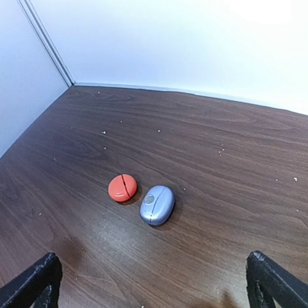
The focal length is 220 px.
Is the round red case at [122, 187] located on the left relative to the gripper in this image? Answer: yes
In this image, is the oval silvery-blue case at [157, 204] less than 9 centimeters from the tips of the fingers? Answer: no
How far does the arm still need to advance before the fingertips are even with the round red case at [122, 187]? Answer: 242 millimeters
